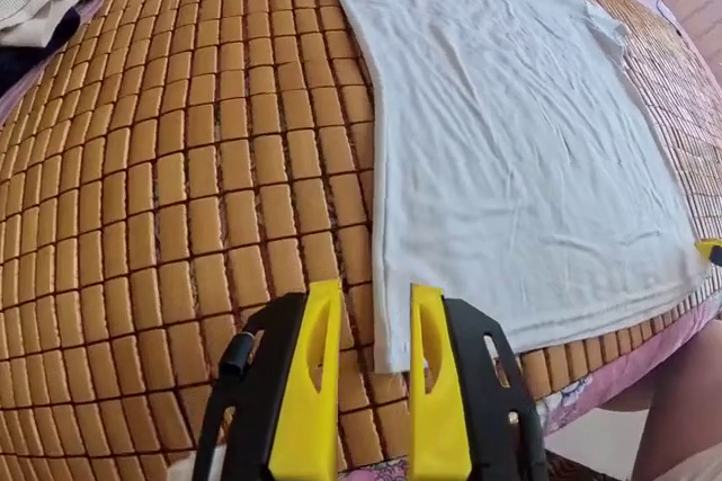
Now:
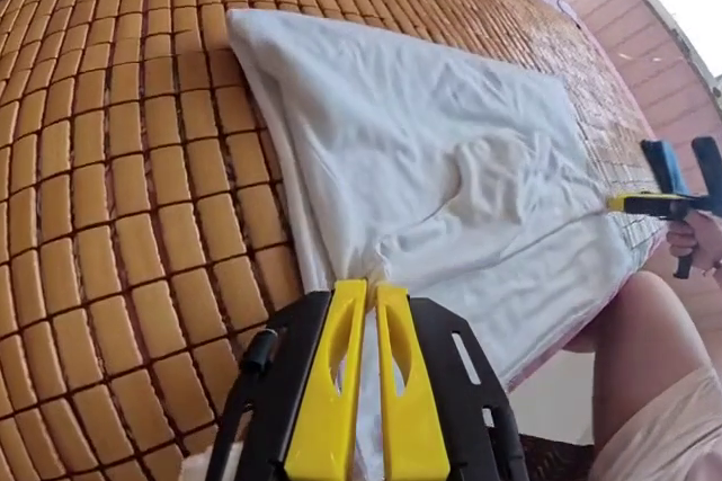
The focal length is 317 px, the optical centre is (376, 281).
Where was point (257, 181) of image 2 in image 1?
[357, 221]
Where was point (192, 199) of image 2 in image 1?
[299, 235]
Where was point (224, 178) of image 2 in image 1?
[328, 216]
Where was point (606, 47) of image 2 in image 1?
[706, 56]
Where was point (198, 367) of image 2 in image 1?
hidden
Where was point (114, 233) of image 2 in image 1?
[231, 259]
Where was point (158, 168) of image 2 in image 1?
[269, 204]
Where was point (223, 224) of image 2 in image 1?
[326, 259]
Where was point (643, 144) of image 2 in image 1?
out of view
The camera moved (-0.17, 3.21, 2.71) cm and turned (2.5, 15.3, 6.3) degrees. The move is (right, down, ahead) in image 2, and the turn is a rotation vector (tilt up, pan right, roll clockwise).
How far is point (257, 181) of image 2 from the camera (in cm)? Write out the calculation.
In image 1: (357, 221)
Lens distortion: too large to triangulate
Estimated depth ≈ 17.6 cm
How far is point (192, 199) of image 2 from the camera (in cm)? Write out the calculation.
In image 1: (299, 235)
Lens distortion: too large to triangulate
Estimated depth ≈ 15.7 cm
